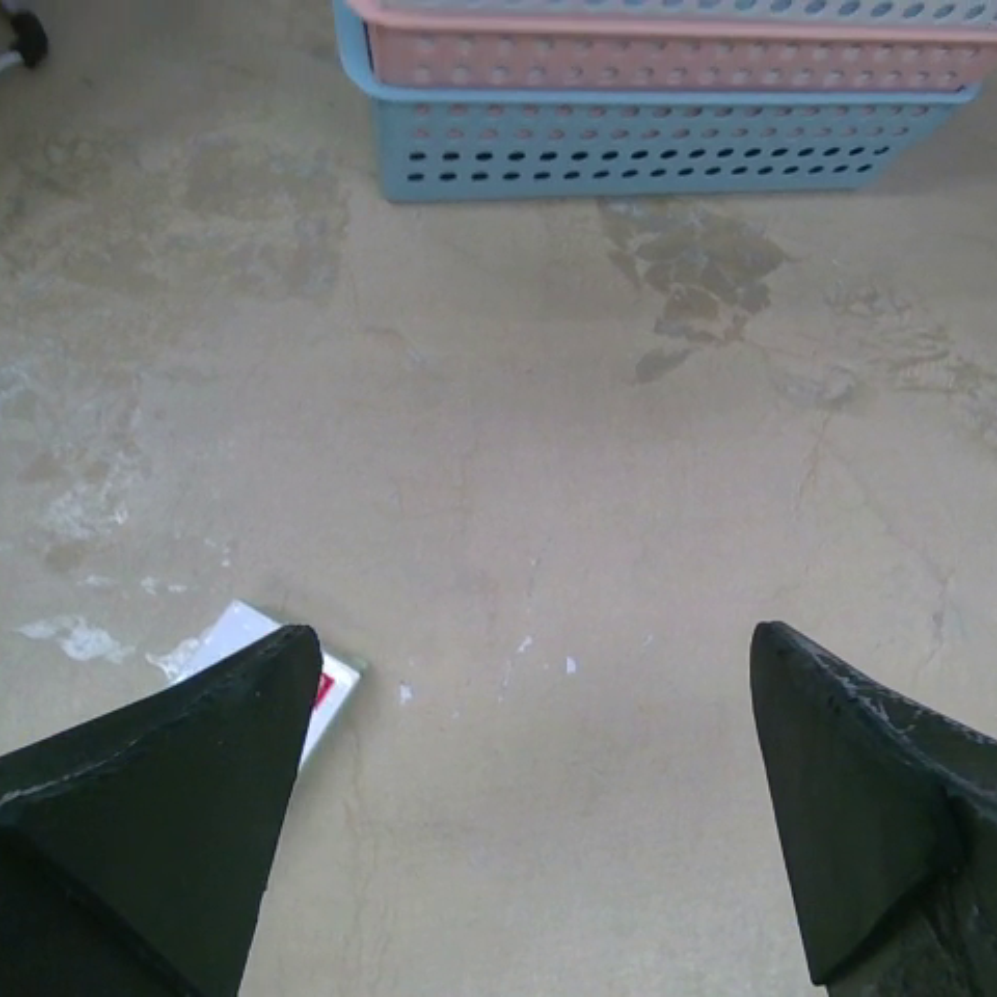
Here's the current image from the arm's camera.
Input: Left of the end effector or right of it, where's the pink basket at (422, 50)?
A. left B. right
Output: A
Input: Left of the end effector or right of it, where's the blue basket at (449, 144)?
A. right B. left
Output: B
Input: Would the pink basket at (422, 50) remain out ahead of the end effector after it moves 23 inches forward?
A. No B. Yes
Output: A
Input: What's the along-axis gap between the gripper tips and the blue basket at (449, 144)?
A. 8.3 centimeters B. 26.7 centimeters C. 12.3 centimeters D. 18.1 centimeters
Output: B
